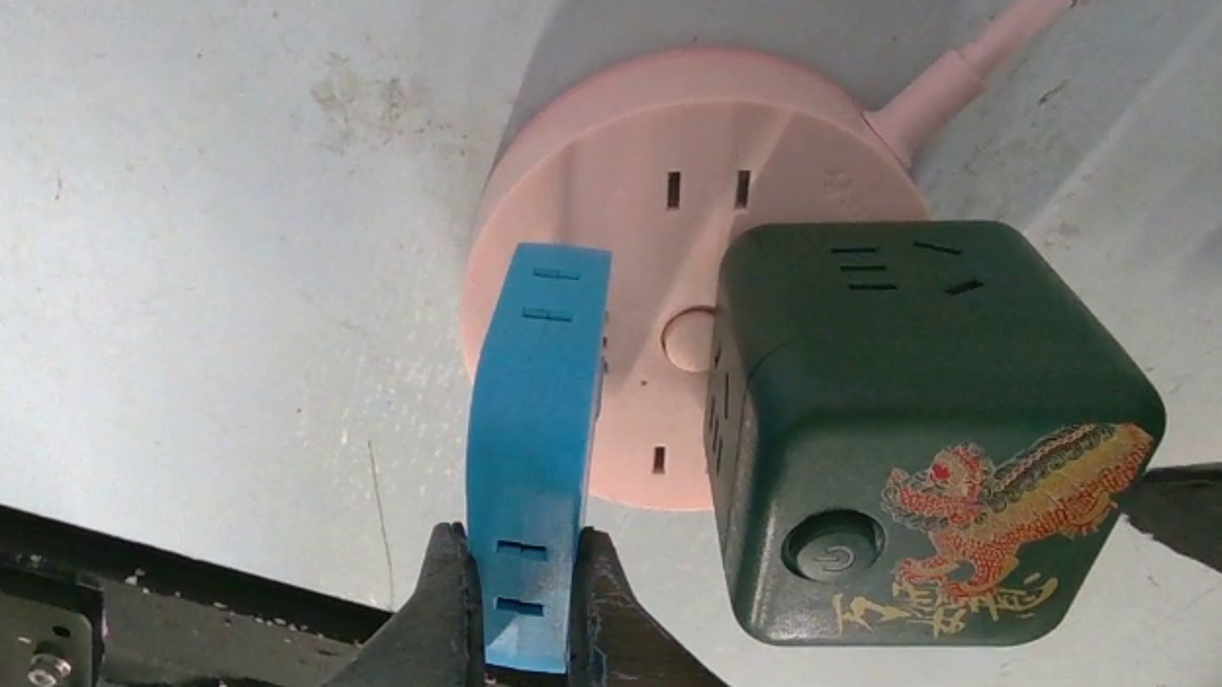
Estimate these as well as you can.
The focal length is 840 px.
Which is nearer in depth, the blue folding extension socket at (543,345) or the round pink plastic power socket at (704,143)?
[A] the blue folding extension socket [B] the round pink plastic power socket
A

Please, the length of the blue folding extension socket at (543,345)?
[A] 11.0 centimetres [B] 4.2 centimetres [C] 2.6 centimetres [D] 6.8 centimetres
D

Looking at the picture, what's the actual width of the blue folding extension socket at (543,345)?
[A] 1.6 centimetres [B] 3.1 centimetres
A

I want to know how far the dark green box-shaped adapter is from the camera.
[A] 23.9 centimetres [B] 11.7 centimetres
B

